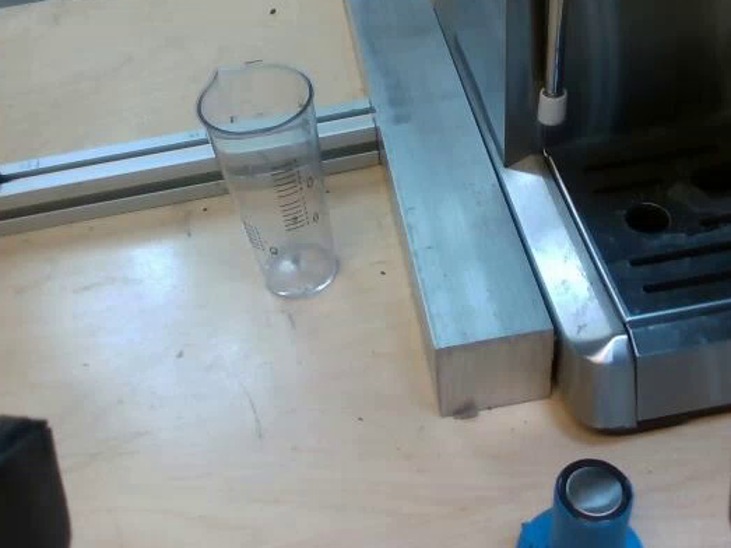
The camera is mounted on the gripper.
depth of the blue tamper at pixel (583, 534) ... 28 cm
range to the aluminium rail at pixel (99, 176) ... 50 cm
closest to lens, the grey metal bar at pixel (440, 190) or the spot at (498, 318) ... the spot at (498, 318)
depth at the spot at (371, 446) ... 38 cm
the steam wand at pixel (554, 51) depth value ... 37 cm
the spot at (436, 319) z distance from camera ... 36 cm
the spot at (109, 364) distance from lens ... 44 cm
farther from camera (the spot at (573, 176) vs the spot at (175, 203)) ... the spot at (175, 203)
